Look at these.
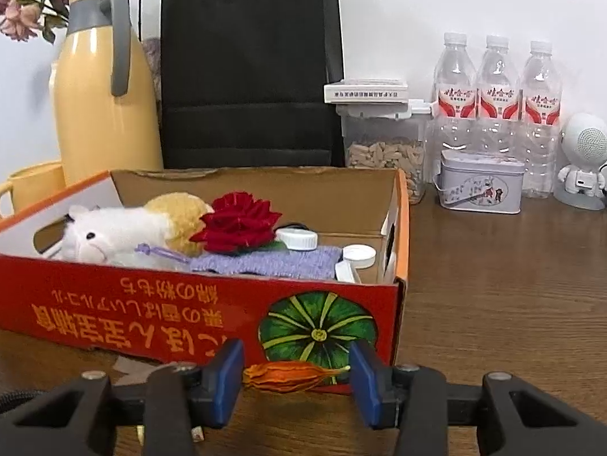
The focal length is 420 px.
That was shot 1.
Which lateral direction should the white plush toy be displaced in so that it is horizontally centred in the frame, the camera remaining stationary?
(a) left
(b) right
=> b
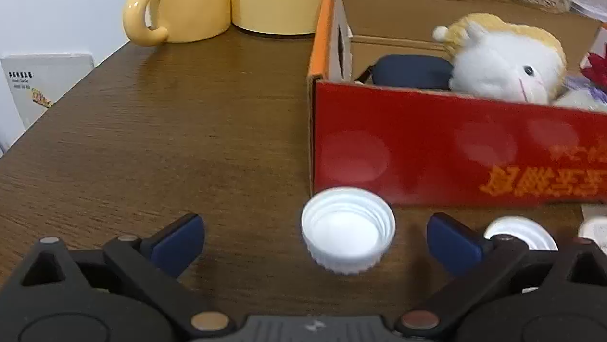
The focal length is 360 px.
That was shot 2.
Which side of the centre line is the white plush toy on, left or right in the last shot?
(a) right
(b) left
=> a
